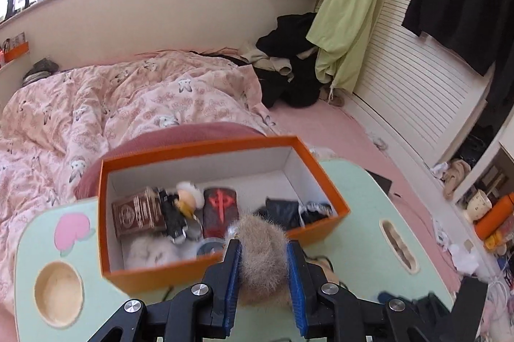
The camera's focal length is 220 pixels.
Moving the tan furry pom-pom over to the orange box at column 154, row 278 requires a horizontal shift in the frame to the left.
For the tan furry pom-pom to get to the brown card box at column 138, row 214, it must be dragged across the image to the left.
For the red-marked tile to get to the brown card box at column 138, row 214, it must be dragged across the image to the left.
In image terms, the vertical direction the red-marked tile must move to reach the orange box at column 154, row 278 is down.
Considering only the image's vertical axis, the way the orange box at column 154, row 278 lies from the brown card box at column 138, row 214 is down.
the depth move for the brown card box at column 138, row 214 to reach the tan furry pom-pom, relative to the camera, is closer
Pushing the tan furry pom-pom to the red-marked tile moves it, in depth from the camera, farther
